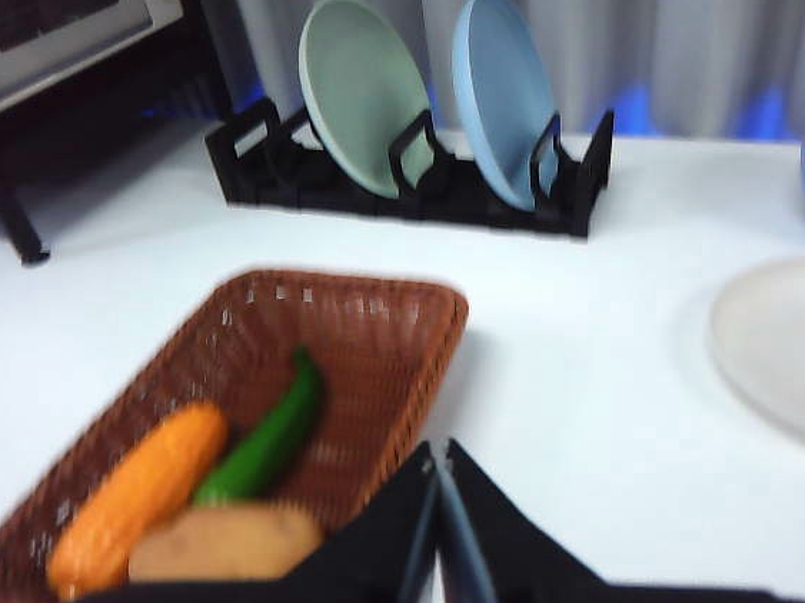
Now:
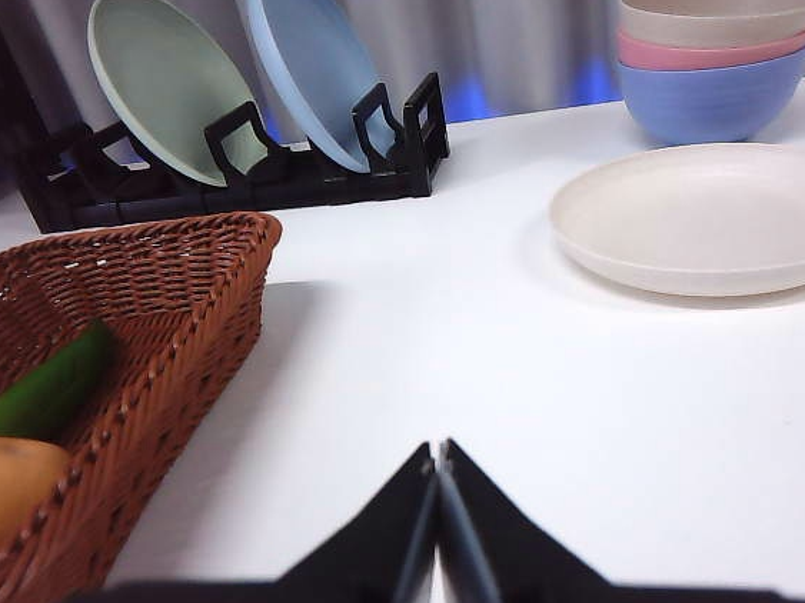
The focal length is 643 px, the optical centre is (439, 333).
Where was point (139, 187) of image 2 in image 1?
[315, 174]
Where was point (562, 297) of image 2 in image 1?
[708, 409]
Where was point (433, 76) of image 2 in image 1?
[609, 116]
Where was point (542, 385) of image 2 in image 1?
[682, 510]
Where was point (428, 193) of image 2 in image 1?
[586, 233]
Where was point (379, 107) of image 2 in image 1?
[550, 139]
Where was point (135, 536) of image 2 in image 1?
hidden
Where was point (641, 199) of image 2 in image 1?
[798, 304]
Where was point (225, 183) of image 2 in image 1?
[397, 196]
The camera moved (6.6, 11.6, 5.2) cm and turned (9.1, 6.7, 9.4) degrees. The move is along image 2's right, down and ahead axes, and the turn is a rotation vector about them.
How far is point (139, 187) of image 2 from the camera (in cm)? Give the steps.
Match in image 1: (315, 174)
Lens distortion: small
With the camera's turn undone = (315, 174) rotated by (-9.1, -6.7, -9.4) degrees = (223, 304)
Shift in y = 304 - 187 = 117 px
Pixels from centre = 304 - 333 = -29 px
Depth = (focal length * move down - pixels from centre * move ahead) / shift = (643 * 11.6 - (-29) * 5.2) / 117 = (7458.8 - (-150.8)) / 117 = 7609.6 / 117 = 65.0 cm
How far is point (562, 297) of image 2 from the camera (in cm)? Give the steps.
Match in image 1: (708, 409)
Lens distortion: small
With the camera's turn undone = (708, 409) rotated by (-9.1, -6.7, -9.4) degrees = (646, 471)
Shift in y = 471 - 297 = 174 px
Pixels from centre = 471 - 333 = 138 px
Depth = (focal length * move down - pixels from centre * move ahead) / shift = (643 * 11.6 - 138 * 5.2) / 174 = (7458.8 - 717.6) / 174 = 6741.2 / 174 = 38.7 cm
